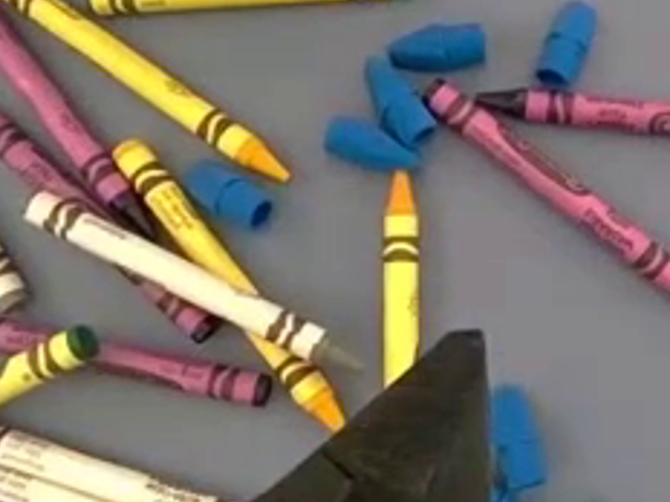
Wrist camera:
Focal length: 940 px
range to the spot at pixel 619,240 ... 224 mm
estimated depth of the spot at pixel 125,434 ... 246 mm
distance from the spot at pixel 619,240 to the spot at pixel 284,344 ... 85 mm
